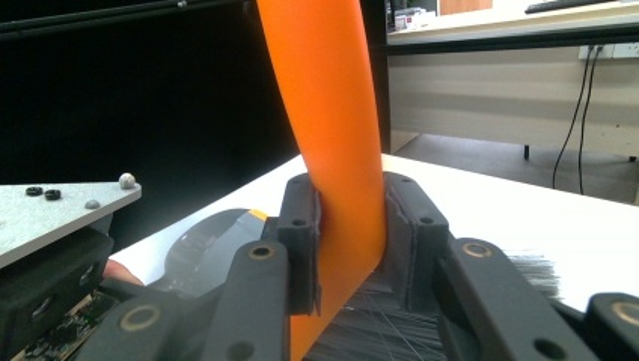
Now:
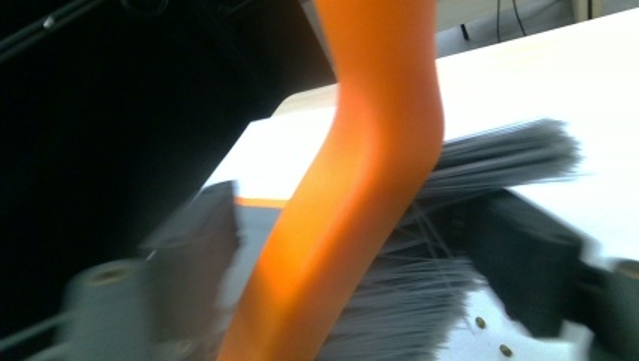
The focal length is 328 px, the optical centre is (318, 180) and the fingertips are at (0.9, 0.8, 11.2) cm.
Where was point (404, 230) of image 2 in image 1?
[362, 312]
